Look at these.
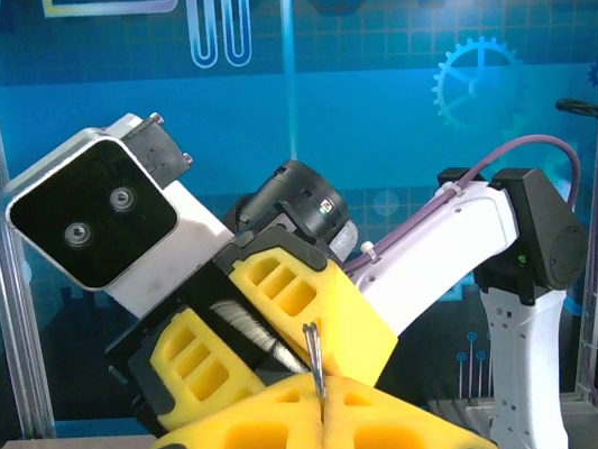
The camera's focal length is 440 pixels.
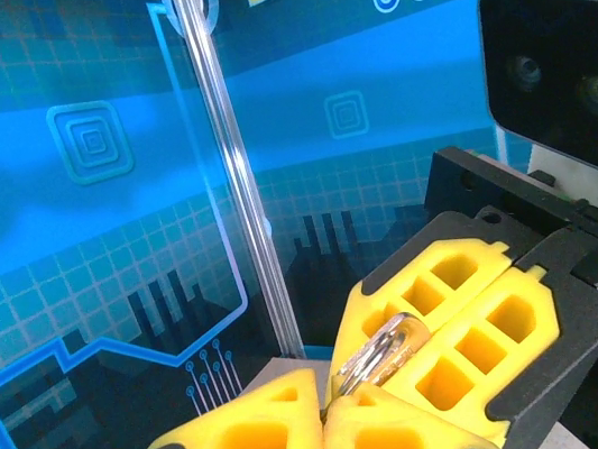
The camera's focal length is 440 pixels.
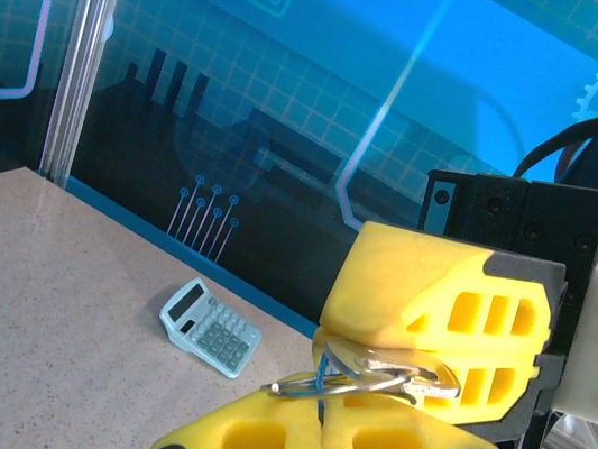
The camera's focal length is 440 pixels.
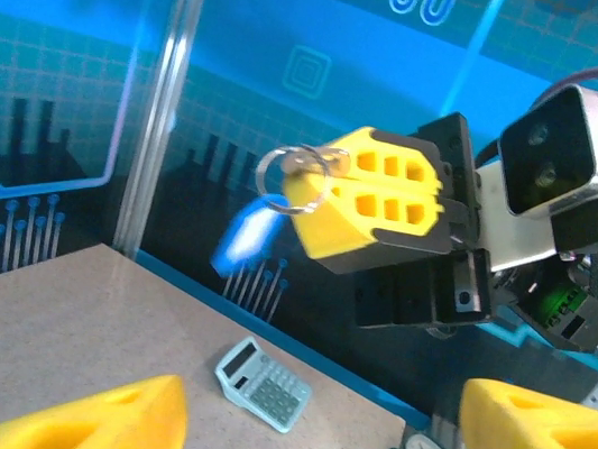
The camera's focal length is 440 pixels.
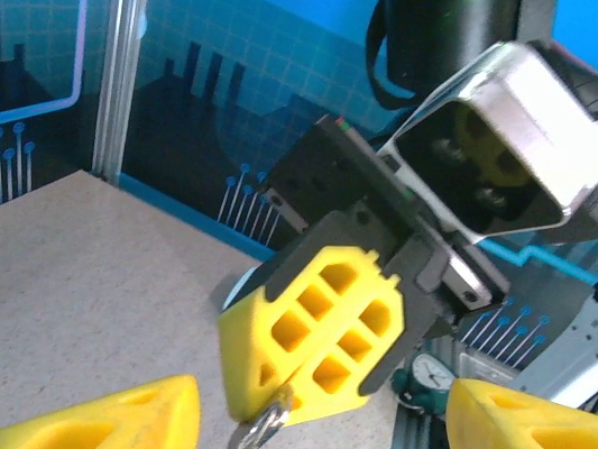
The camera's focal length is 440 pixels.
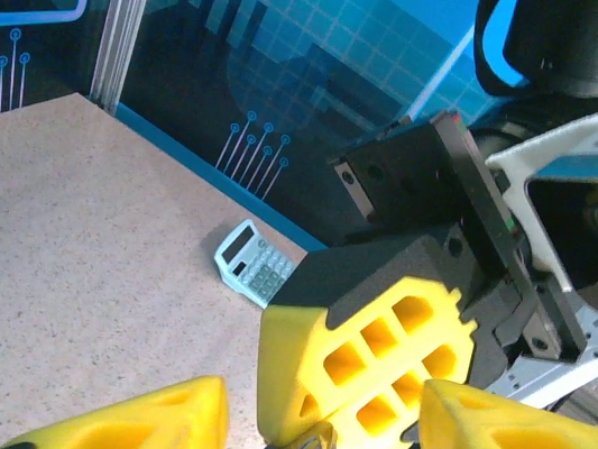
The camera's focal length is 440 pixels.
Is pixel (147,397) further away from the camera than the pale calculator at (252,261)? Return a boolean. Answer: False
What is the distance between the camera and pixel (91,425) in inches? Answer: About 2.7 inches
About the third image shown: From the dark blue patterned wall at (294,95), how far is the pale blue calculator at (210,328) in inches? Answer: About 15.3 inches
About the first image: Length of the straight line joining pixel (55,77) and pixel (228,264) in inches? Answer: About 27.9 inches
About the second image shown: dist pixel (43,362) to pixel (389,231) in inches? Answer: About 22.7 inches
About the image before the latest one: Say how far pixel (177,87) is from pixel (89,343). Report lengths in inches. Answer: About 18.2 inches
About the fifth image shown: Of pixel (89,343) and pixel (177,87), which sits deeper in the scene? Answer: Pixel (177,87)
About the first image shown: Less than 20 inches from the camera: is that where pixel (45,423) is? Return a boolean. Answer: False
